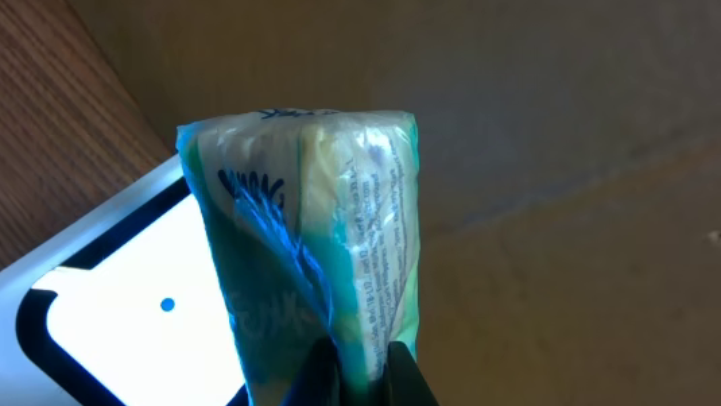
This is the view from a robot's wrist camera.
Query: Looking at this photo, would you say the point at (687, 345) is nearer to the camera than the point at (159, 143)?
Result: Yes.
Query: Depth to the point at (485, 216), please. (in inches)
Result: Roughly 8.0 in.
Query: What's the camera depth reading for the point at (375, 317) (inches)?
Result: Depth: 3.1 in.
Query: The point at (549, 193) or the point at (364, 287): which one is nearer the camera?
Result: That's the point at (364, 287).
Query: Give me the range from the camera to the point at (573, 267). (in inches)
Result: Depth: 7.6 in.
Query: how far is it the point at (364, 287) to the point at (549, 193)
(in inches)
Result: Straight line: 5.4 in.
